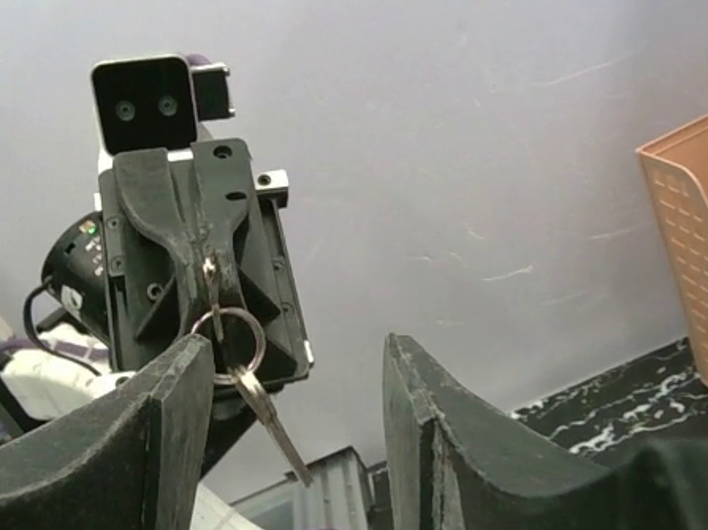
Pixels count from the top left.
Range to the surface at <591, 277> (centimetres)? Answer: It's about 81.5 cm away.
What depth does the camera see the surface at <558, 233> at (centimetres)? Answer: Looks like 79.0 cm.
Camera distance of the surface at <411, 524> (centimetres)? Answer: That's 9.3 cm.
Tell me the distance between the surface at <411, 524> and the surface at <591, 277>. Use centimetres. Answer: Looks like 77.2 cm.
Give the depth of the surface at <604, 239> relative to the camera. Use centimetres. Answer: Roughly 79.9 cm from the viewpoint.
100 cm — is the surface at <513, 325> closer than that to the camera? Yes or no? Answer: Yes
